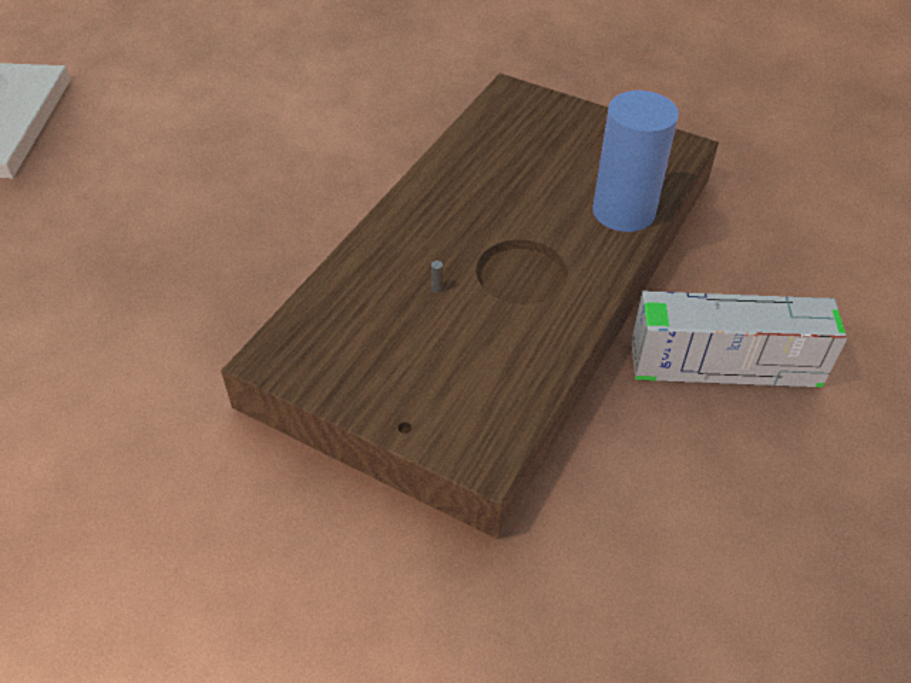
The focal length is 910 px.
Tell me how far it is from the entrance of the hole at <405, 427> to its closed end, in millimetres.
3

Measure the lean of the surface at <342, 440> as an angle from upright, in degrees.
0

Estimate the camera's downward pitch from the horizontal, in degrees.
49

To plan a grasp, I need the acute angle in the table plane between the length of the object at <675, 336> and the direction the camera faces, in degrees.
88

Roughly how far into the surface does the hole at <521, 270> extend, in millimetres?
5

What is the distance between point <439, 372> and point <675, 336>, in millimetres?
87

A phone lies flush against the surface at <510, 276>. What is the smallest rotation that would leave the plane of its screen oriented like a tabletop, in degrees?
0

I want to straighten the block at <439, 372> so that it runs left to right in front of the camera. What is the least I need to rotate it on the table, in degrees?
61

